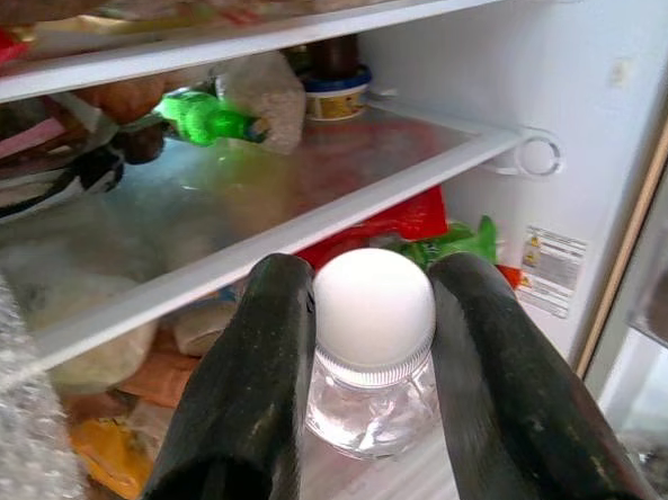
Report the depth value at the spot at pixel column 352, row 378. (Unit: cm) Number only.
9.1
Which would the camera see as farther away: the spot at pixel column 655, row 223 or the spot at pixel column 63, row 25?
spot at pixel column 655, row 223
Using depth, how far is the spot at pixel column 315, row 423 from the spot at pixel column 407, row 2 (cm)? Number only.
30.9
How far do you reckon the spot at pixel column 153, row 5 is from the spot at pixel column 352, row 378 (cm)? Number only.
20.8
what is distance of the spot at pixel column 407, row 2 to the camera
(Unit: cm) Number only.
32.4
distance from the spot at pixel column 470, row 306 to the spot at pixel column 63, row 25 (cm)? Number only.
22.6
Say how much deeper the spot at pixel column 315, row 423 sits than the spot at pixel column 470, row 306. (Unit: cm) Number only.
3.3
